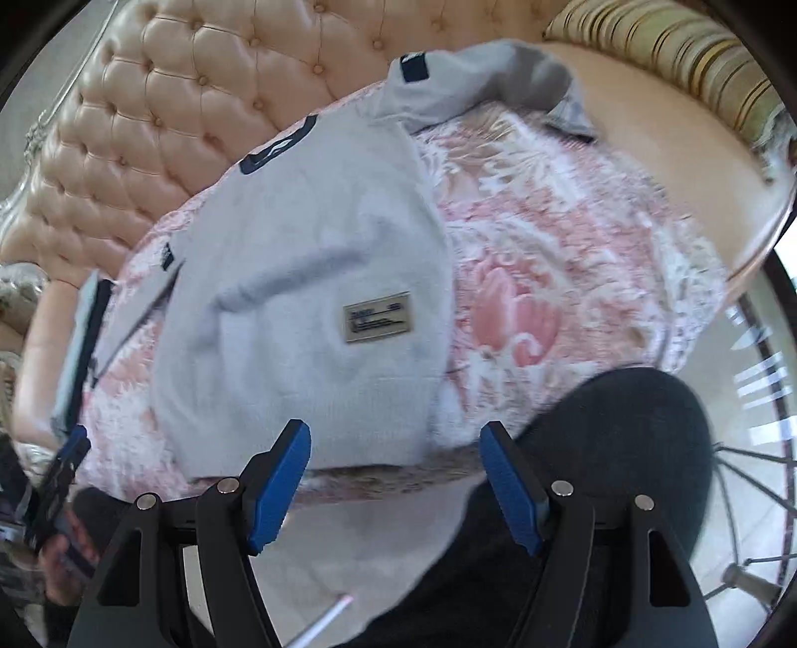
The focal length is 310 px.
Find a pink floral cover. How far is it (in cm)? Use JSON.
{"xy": [547, 239], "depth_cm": 17.8}
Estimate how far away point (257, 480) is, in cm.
7.3
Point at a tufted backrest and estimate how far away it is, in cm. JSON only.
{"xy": [174, 124], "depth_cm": 39.8}
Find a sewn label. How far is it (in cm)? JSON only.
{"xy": [379, 316], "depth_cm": 18.6}
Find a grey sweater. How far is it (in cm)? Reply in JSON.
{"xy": [299, 279], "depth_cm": 21.2}
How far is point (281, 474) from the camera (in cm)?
8.0
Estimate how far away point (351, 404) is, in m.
0.173
